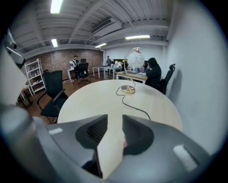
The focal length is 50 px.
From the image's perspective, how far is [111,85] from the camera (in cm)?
67.1

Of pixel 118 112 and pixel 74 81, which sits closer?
pixel 118 112

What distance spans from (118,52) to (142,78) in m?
4.211

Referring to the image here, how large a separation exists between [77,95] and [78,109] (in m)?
0.183

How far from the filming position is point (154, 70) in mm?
1017

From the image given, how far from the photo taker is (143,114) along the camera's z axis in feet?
0.949

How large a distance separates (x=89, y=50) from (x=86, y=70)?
321.9 cm

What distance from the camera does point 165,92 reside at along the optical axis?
106.8 centimetres

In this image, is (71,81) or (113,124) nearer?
(113,124)

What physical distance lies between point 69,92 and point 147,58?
185.56 inches

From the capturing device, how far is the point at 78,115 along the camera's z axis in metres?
0.266

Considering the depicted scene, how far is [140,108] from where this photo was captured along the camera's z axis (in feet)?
1.118

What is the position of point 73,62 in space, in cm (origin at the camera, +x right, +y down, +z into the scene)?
(-265.0, -172.6, 274.8)

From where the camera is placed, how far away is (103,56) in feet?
16.847

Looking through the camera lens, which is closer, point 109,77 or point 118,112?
point 118,112

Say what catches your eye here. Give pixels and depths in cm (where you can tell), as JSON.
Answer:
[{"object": "lamp", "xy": [128, 89], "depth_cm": 52.4}, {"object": "white shade", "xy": [135, 60], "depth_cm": 34.8}, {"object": "cord", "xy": [135, 108]}]

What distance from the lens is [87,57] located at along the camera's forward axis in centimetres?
422.9

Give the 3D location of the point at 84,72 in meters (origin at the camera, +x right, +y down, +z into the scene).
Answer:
(-1.508, -0.834, 2.381)
